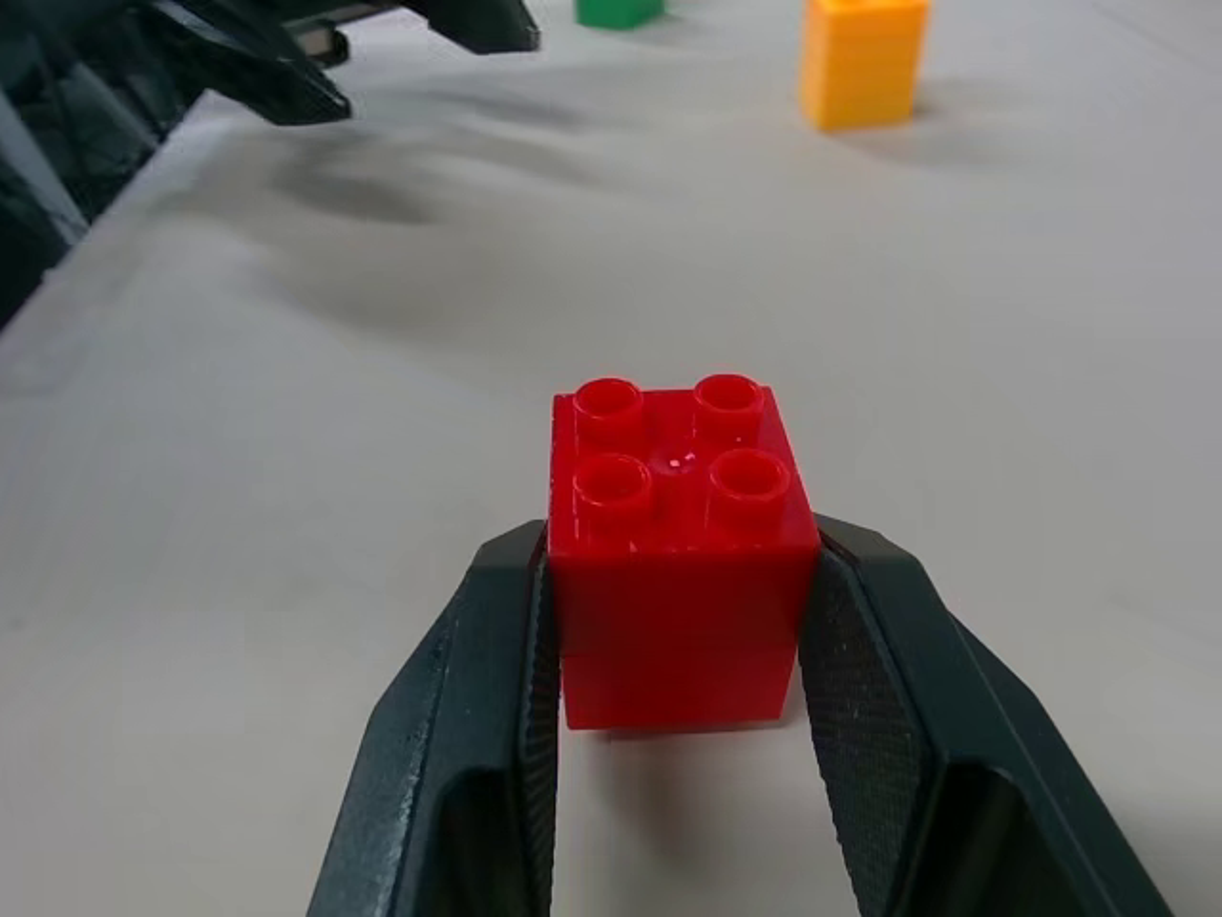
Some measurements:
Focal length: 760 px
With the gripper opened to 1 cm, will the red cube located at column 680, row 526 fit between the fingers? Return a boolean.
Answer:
False
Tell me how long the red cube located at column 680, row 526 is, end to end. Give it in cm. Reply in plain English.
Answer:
I'd put the red cube located at column 680, row 526 at 5 cm.
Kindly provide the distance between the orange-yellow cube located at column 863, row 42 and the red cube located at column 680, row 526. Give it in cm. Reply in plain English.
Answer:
Roughly 22 cm in a straight line.
